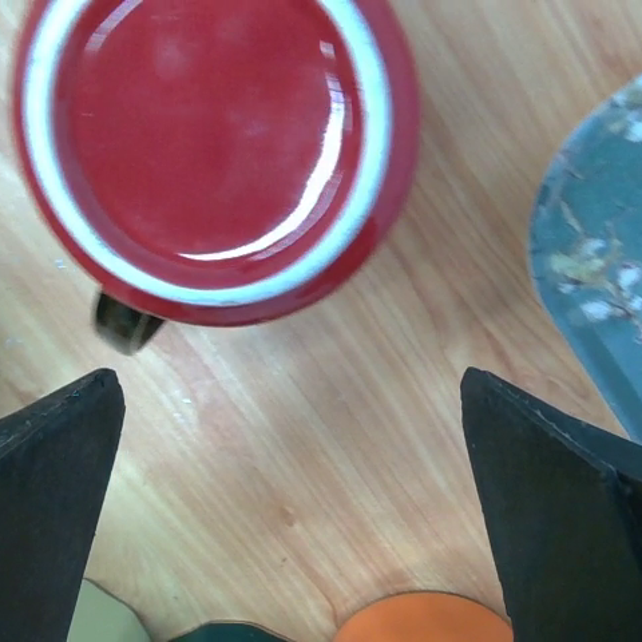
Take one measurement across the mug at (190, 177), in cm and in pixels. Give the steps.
Actual span ≈ 7.6 cm
Opposite edges: (26, 177), (411, 177)
Span in the image = 411 - 26 = 385 px
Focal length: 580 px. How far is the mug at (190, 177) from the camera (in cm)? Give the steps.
Distance = focal length * actual span / span in the image = 580 * 7.6 / 385 = 11.4 cm
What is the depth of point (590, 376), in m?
0.200
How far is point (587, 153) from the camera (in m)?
0.177
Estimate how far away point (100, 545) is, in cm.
24.7
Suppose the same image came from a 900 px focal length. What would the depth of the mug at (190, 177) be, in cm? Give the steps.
Distance = focal length * actual span / span in the image = 900 * 7.6 / 385 = 17.8 cm
